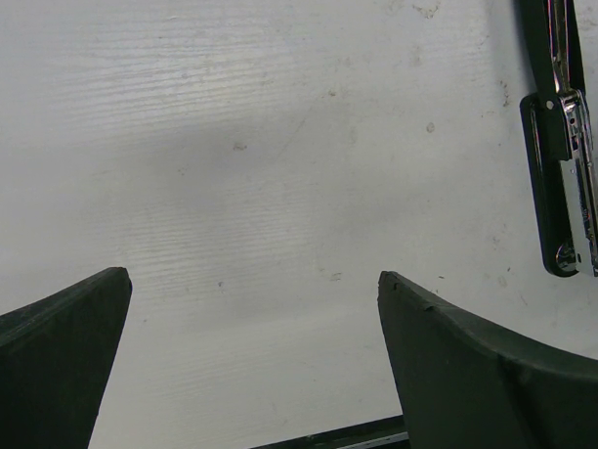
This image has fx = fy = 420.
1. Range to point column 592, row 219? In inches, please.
~12.6 inches
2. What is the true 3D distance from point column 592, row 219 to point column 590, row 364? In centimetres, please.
~29.5 centimetres
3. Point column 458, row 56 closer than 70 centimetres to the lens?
yes
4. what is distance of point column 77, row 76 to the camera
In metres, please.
~0.248 metres
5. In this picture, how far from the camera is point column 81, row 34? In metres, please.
~0.244 metres
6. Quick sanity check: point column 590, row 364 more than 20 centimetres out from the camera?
no
